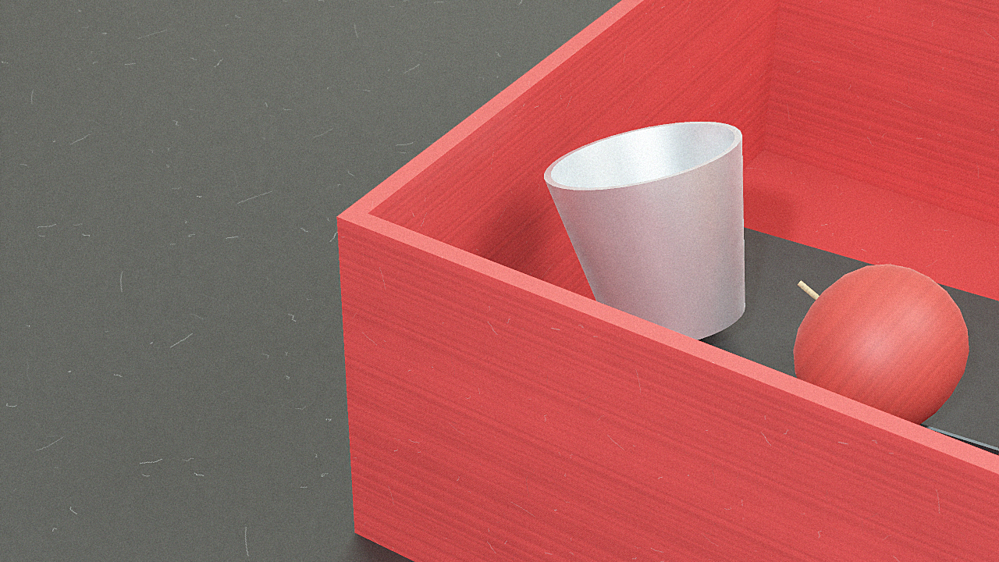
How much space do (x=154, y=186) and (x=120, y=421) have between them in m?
0.209

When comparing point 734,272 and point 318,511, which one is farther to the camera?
point 318,511

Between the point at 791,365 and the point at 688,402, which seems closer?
the point at 688,402

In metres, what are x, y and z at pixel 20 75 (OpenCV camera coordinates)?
(-0.304, -0.131, 1.127)

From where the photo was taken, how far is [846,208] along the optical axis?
3.295ft

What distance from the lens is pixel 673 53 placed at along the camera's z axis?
89.7 cm

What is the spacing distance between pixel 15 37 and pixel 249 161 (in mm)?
229

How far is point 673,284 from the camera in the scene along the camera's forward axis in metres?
0.735

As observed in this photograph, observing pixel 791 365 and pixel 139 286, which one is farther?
pixel 139 286

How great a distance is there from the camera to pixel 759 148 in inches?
41.28

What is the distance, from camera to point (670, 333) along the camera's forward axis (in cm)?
63.5

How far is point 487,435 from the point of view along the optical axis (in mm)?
709

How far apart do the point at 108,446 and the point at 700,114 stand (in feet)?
1.169

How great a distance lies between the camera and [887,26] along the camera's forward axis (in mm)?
967

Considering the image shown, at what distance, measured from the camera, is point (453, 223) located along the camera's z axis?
758 millimetres

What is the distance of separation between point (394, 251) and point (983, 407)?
10.46 inches

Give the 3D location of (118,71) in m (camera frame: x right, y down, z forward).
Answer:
(-0.243, -0.134, 1.132)

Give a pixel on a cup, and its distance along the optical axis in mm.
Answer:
(660, 223), 721 mm
